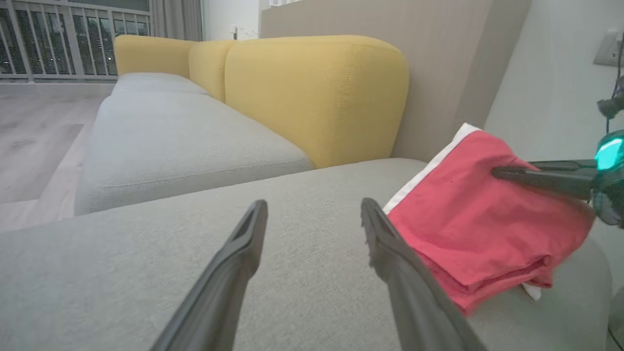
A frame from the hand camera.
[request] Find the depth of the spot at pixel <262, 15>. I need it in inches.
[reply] 64.4 inches.
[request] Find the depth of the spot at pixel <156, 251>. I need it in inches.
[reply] 9.9 inches.
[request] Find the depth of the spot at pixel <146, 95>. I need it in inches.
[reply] 43.4 inches.
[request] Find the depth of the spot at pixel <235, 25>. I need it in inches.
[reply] 82.1 inches.
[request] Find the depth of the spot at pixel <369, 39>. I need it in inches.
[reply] 27.4 inches.
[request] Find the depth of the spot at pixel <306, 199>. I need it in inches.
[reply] 15.2 inches.
